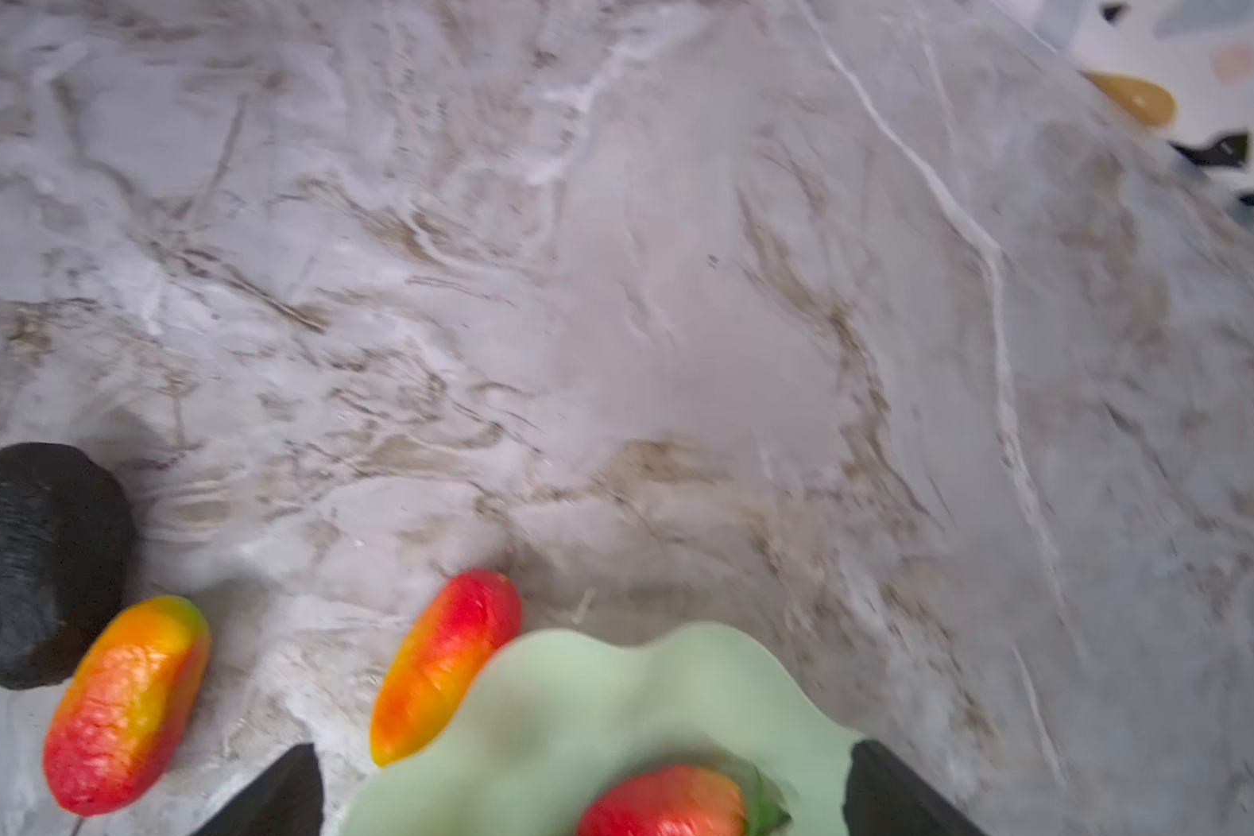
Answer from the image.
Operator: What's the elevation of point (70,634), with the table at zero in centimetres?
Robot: 3.2
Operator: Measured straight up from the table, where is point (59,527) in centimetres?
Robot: 4.0
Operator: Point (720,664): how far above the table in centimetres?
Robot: 5.5
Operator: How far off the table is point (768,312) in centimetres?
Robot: 0.0
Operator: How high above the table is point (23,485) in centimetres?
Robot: 4.2
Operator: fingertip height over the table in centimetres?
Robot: 16.3
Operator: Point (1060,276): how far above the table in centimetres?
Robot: 0.0
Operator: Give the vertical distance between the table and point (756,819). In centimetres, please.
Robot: 4.2
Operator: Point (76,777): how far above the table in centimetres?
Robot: 3.8
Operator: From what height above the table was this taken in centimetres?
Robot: 26.3
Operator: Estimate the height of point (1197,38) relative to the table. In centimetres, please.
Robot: 2.2
